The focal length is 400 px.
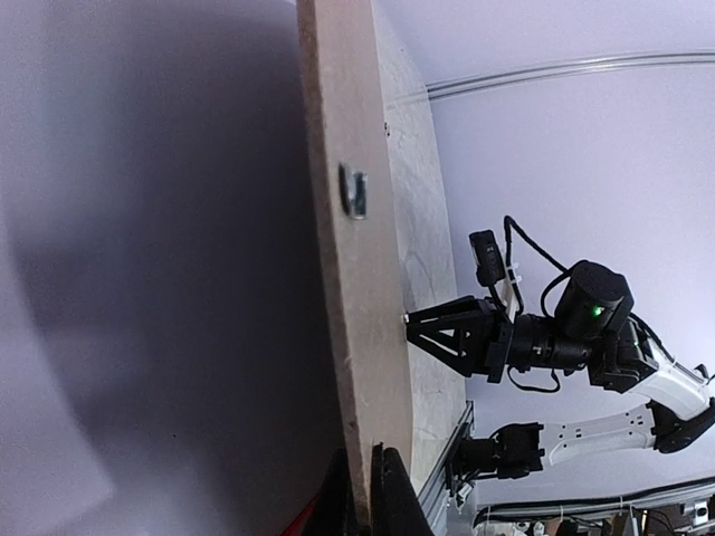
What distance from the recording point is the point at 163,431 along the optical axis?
131 millimetres

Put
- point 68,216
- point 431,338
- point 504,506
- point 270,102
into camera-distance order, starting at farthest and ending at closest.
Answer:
point 504,506
point 431,338
point 270,102
point 68,216

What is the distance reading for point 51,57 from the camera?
0.096m

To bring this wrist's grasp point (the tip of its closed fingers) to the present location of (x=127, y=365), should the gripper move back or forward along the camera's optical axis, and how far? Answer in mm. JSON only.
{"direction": "forward", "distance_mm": 28}

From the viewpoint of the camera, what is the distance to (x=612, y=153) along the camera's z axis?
2.420ft

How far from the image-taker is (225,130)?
188mm

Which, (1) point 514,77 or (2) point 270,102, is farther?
(1) point 514,77

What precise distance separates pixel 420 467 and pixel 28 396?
17.15 inches

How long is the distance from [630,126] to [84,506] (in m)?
1.036

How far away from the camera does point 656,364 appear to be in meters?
0.358

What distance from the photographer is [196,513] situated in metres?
0.133

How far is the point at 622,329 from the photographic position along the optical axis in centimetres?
35.0

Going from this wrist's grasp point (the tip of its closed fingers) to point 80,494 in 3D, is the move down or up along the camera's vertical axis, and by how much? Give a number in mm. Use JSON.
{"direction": "down", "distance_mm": 23}

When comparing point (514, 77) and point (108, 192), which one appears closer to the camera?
point (108, 192)

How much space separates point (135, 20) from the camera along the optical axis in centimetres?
13.2

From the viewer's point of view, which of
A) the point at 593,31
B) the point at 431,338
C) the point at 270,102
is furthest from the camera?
the point at 593,31

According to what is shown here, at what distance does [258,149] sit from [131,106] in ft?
0.294

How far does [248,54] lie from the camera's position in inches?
8.37

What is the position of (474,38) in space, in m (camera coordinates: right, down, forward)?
(0.235, -0.468, 0.687)

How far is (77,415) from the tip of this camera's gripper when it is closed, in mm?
92

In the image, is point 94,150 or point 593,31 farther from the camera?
point 593,31

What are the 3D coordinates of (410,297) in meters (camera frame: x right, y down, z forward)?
(0.061, 0.034, 0.464)

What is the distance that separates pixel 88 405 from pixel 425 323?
0.334 meters

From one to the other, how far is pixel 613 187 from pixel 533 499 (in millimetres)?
739

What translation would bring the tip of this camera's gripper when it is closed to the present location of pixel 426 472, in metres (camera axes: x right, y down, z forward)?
(0.085, 0.208, 0.356)

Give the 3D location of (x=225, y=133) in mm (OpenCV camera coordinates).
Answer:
(-69, -70, 189)

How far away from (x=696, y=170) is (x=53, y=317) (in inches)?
41.60
